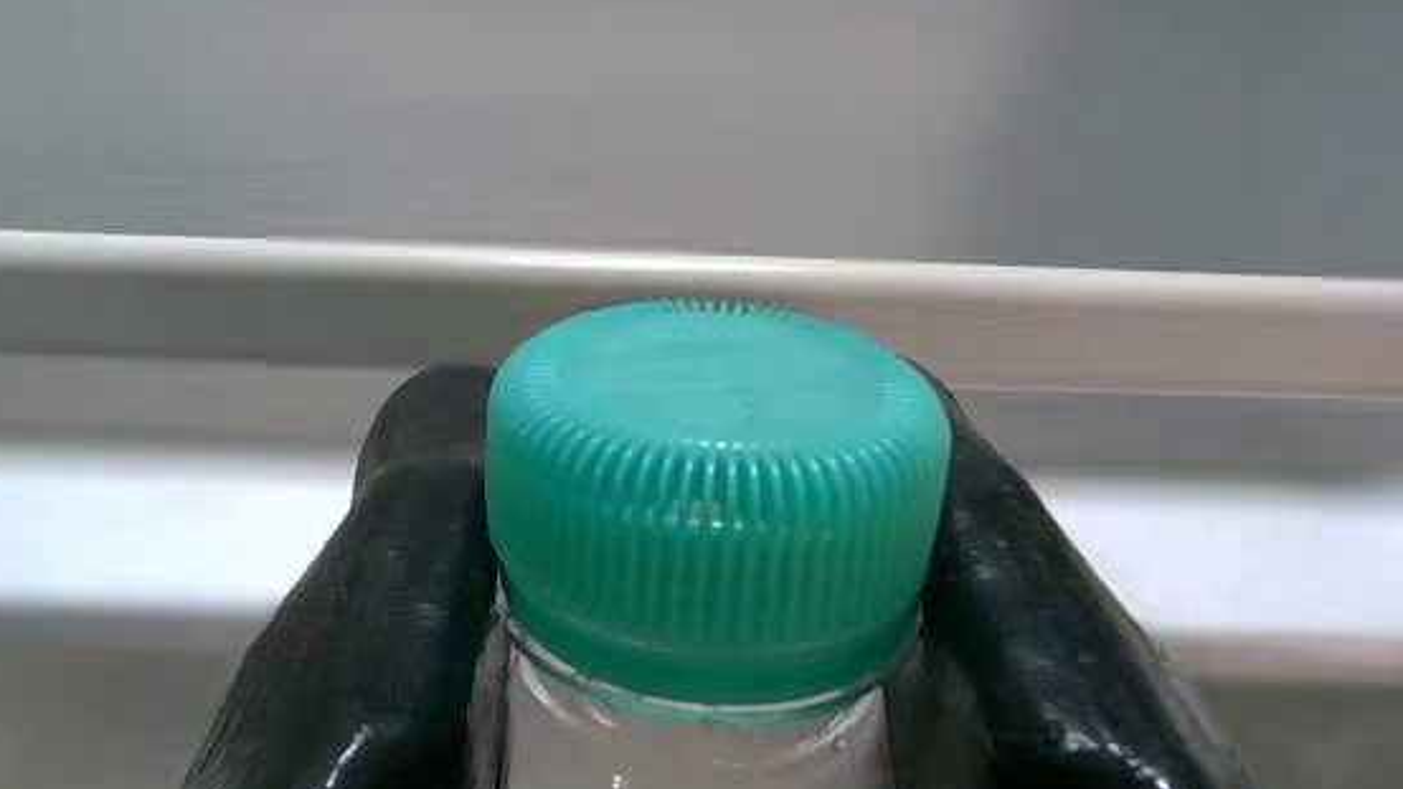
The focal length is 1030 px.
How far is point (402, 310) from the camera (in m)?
0.10
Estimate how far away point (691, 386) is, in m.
0.07
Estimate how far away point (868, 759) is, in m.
0.07
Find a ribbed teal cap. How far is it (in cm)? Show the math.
Pixel: (719, 473)
Opposite edges: (488, 491), (937, 514)
Size in the image = sqrt((937 - 488)**2 + (514 - 491)**2) = 450 px
Physical size ~ 2.9 cm
Depth = focal length * physical size / size in the image = 1030 * 2.9 / 450 = 6.6 cm
